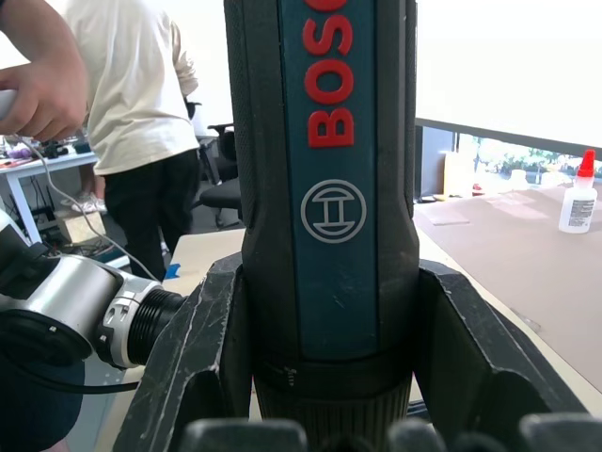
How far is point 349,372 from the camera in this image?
7.4 cm

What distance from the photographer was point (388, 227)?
6.8cm

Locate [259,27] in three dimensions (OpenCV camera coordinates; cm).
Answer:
(-0.7, -3.2, 6.1)

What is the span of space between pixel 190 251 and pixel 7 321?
1.116ft

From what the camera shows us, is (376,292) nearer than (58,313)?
Yes

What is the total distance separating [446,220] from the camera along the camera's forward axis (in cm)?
60.5

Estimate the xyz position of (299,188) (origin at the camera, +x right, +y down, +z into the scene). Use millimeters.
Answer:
(-1, -6, 65)

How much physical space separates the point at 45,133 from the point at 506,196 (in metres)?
0.721

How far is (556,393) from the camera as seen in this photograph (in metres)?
0.054

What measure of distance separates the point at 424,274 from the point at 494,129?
1175mm

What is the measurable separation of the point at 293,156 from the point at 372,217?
18 millimetres

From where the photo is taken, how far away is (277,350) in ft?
0.248

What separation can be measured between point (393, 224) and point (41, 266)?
0.286 m

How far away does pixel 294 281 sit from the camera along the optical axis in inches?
2.74

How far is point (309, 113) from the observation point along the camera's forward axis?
62 millimetres

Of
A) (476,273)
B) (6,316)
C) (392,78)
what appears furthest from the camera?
(476,273)

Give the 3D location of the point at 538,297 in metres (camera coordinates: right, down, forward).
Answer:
(0.254, 0.081, 0.397)

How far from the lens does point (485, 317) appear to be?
0.063 metres

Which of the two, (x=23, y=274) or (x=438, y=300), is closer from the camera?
(x=438, y=300)

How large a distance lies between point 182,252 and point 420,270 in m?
0.549

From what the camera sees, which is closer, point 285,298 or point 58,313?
point 285,298

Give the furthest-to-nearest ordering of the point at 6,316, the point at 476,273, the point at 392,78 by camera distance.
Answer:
the point at 476,273, the point at 6,316, the point at 392,78

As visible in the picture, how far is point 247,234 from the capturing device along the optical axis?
73mm
